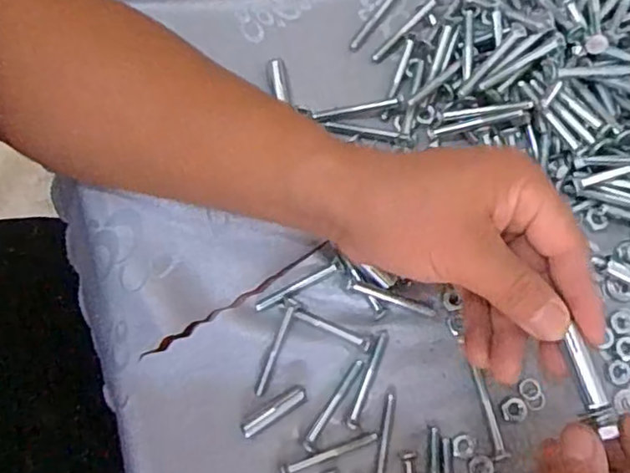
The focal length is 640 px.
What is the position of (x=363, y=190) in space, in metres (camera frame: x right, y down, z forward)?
(0.022, -0.021, 0.289)

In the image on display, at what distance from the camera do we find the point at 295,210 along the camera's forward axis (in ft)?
1.006

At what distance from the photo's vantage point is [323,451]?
348mm

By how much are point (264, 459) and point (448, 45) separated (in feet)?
0.868

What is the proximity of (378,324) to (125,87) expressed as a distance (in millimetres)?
186

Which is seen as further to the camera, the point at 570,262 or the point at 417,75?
the point at 417,75

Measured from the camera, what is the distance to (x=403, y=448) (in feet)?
1.152

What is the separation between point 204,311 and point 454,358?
0.145 metres

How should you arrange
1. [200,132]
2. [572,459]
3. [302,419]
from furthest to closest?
[302,419]
[200,132]
[572,459]

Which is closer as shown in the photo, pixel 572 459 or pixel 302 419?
pixel 572 459

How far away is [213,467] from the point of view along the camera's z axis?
1.148 feet

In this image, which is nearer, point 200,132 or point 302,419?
point 200,132

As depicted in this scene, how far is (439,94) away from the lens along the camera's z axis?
391mm

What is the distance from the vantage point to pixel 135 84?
0.313 m

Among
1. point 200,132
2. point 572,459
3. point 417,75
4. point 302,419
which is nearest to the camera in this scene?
point 572,459

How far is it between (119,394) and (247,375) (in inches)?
2.88

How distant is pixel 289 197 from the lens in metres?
0.301

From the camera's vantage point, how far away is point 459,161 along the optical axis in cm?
28.4

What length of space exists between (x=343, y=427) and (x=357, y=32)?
23.9 cm

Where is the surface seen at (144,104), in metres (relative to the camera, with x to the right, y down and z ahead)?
(-0.083, -0.064, 0.310)

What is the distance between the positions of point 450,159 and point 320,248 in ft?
0.362

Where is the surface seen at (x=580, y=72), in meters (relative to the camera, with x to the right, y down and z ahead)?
(0.152, -0.094, 0.365)

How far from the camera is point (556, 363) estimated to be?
0.296 m
